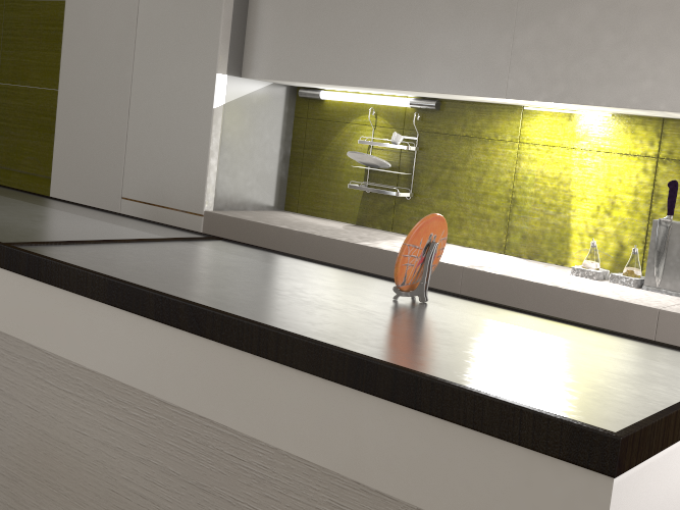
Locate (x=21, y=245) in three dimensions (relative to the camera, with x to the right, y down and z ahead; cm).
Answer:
(-72, -2, 208)

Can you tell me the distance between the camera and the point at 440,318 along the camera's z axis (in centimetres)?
178

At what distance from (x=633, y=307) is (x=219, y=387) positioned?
4.50ft

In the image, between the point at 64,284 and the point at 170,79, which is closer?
the point at 64,284

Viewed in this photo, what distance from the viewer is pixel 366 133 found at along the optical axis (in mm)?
3688

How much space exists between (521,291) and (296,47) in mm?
1373

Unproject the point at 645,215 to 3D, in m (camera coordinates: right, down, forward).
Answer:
(1.01, -0.13, 2.95)

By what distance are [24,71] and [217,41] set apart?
1.36 m

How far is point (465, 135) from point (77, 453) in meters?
1.84

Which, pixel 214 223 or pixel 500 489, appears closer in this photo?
pixel 500 489

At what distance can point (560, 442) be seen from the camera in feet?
3.90

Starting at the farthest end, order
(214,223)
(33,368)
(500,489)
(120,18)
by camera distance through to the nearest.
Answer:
(120,18) > (214,223) > (33,368) > (500,489)

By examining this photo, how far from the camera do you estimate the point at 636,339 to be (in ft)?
5.84

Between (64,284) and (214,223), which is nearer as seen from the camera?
(64,284)

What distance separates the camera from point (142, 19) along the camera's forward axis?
12.6ft

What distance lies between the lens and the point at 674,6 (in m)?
2.53

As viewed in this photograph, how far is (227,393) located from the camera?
5.26 feet

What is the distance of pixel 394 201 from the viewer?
142 inches

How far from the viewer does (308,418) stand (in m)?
1.48

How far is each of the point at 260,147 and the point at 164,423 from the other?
1.97m

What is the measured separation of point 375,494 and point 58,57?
10.6 feet

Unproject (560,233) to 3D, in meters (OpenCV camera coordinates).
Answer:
(0.77, -0.08, 3.15)

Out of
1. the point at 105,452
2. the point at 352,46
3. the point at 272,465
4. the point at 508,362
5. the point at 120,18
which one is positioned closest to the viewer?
the point at 508,362
